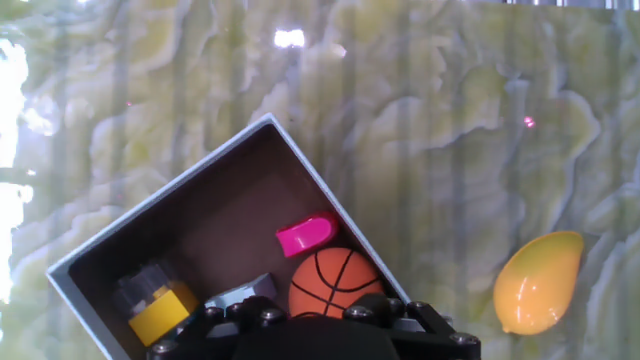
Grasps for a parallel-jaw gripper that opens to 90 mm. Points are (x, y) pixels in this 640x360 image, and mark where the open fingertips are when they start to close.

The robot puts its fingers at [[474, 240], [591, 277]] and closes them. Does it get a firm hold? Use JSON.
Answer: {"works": true}

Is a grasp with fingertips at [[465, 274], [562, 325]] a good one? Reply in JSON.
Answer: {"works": true}

